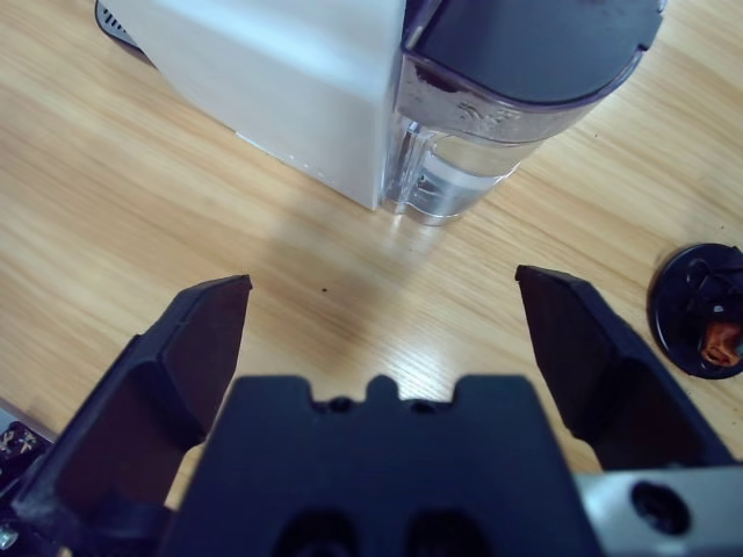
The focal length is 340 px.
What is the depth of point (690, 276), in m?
0.273
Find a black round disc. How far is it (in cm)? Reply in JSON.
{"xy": [697, 306], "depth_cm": 27.0}
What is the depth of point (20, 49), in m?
0.269
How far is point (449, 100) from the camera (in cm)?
11.8
